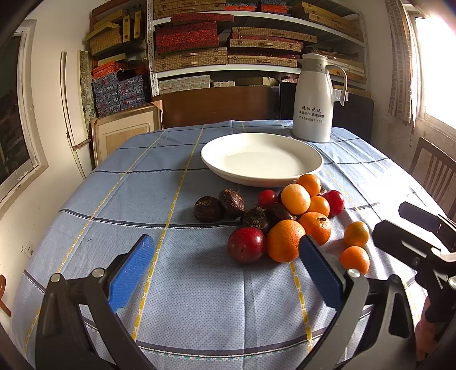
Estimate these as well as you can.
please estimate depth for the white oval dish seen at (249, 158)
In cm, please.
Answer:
39.5 centimeters or so.
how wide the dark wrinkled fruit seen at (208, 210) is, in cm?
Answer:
I'd put it at 4.2 centimeters.
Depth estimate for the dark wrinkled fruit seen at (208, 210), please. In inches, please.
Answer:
Around 9.3 inches.
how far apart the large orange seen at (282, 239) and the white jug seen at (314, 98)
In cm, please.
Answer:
My estimate is 48.1 centimeters.
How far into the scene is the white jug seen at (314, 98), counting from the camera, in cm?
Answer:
The white jug seen at (314, 98) sits about 44.1 centimeters away.
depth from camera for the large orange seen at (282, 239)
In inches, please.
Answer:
I'd estimate 6.4 inches.
